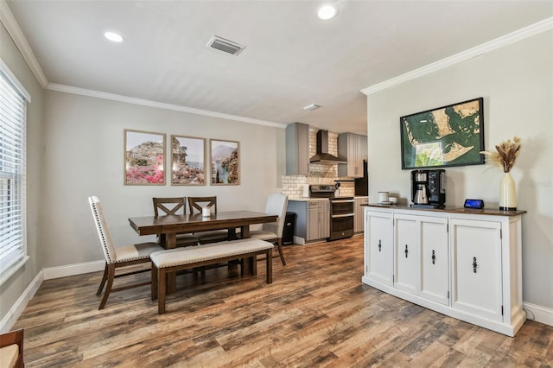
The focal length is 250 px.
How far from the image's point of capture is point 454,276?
2.30 m

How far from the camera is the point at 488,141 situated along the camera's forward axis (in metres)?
2.47

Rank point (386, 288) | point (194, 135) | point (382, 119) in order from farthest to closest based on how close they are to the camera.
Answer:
point (194, 135) > point (382, 119) > point (386, 288)

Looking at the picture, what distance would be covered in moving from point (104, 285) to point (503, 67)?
478 cm

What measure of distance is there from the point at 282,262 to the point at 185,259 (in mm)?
1646

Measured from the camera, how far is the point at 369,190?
3.55 meters

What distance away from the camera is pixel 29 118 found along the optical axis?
275 cm

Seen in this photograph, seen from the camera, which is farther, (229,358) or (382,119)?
(382,119)

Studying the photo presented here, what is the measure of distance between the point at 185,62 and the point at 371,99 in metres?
2.45

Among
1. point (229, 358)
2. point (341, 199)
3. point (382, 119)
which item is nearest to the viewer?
point (229, 358)

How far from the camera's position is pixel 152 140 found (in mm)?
4062

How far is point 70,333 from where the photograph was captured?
6.72ft

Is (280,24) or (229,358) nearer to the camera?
(229,358)

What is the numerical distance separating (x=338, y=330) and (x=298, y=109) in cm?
349

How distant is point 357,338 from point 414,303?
38.5 inches

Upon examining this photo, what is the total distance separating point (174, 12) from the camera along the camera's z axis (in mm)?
1971

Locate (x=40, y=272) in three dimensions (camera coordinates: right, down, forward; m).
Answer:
(-2.93, 1.10, 3.12)

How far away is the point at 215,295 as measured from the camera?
2.77 meters

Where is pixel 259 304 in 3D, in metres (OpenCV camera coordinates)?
(-0.17, 1.22, 2.54)

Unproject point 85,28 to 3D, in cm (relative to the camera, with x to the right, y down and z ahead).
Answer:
(-164, -134, 217)

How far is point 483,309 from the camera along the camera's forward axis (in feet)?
6.97

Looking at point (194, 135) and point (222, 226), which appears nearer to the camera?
point (222, 226)

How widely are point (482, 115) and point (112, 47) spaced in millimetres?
3705
